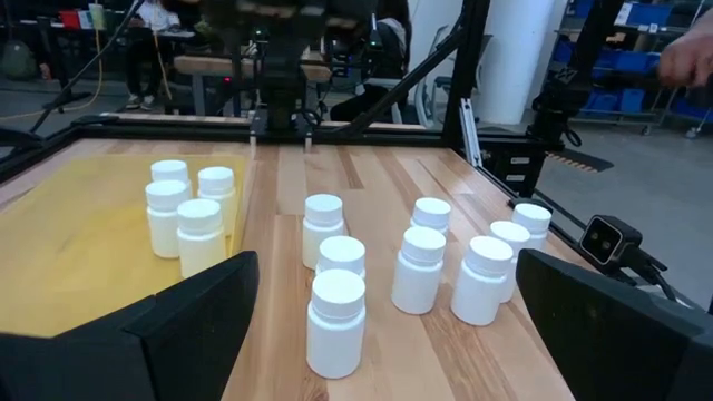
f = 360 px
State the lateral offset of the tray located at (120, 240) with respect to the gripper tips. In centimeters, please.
left 26.5
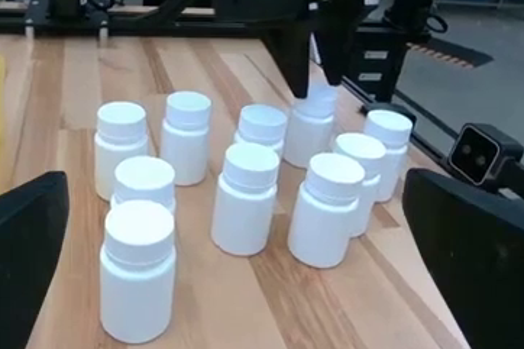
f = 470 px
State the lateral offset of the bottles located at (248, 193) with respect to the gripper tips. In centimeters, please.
right 2.1
